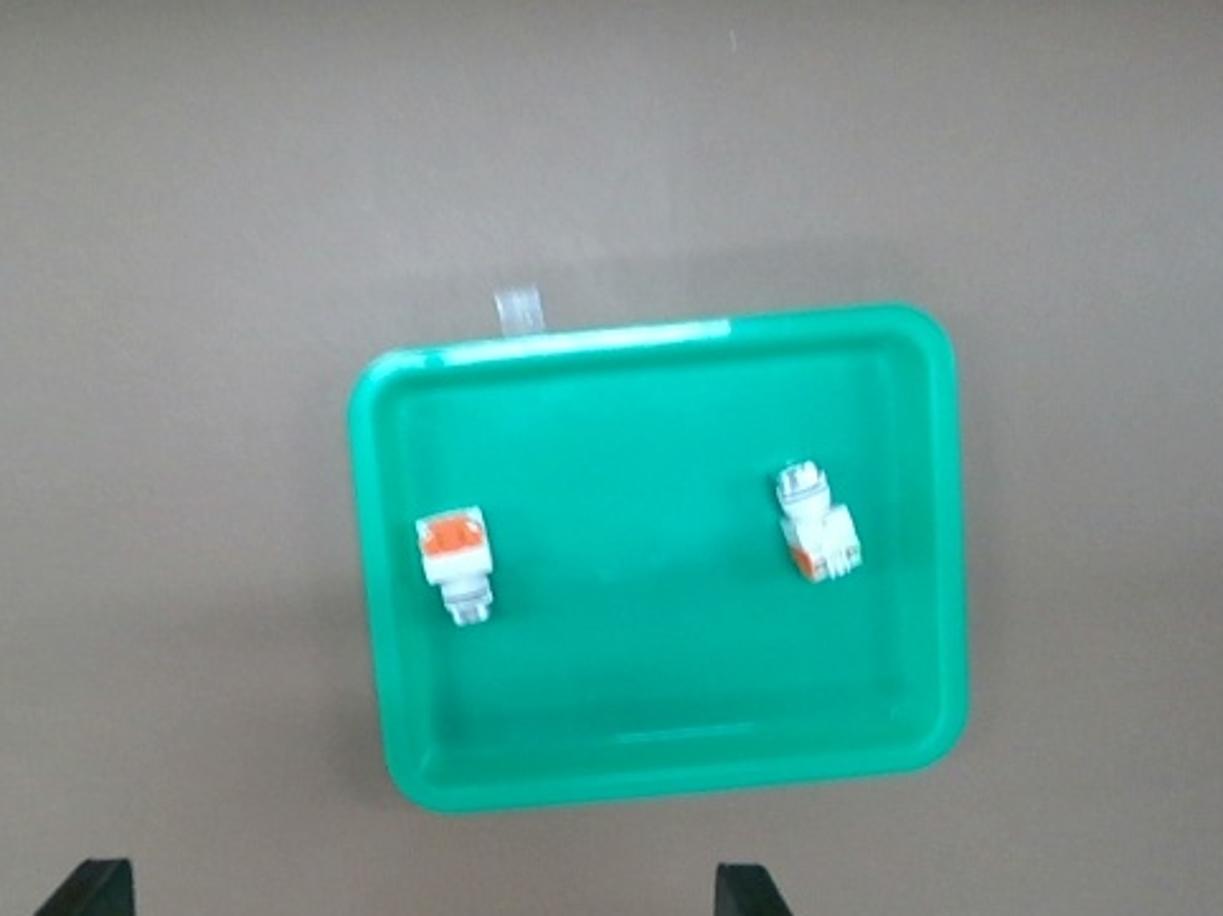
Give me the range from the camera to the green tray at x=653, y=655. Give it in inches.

It's roughly 23.0 in from the lens.

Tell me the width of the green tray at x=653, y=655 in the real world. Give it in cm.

I'd put it at 33.5 cm.

